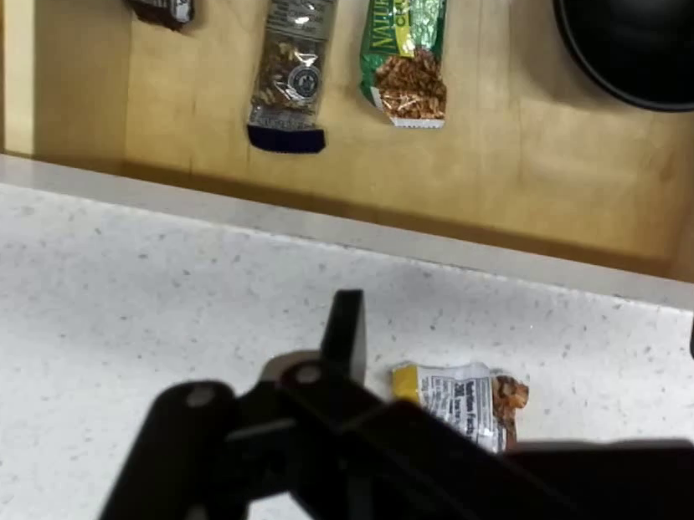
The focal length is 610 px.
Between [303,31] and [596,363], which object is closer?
[596,363]

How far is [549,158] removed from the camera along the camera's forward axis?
34.9 cm

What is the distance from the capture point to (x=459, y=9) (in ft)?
1.09

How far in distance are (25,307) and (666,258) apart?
33.0cm

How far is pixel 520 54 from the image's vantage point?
1.102ft

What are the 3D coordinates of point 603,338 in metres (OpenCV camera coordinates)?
(0.096, 0.030, 0.223)

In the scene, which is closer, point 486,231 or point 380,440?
point 380,440

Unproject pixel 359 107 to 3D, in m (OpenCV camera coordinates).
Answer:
(0.008, -0.089, 0.356)

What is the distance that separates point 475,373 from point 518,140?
0.563ft

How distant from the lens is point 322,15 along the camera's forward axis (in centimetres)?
33.0

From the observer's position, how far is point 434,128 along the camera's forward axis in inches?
13.89

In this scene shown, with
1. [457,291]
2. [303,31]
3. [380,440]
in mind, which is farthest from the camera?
[303,31]

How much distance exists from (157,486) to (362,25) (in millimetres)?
303

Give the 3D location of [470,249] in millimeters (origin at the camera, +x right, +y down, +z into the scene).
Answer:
(48, -4, 233)

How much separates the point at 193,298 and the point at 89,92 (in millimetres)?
154

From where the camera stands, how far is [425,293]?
224mm

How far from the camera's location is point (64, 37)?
11.66 inches

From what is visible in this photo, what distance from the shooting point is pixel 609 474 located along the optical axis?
0.287ft

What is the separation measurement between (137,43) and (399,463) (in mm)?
335

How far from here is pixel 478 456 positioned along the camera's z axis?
0.09 meters

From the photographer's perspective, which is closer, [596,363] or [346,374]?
[346,374]

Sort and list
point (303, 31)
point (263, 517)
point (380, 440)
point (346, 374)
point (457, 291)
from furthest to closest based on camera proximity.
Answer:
point (303, 31) > point (263, 517) > point (457, 291) > point (346, 374) > point (380, 440)

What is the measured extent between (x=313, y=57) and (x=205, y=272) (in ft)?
0.53
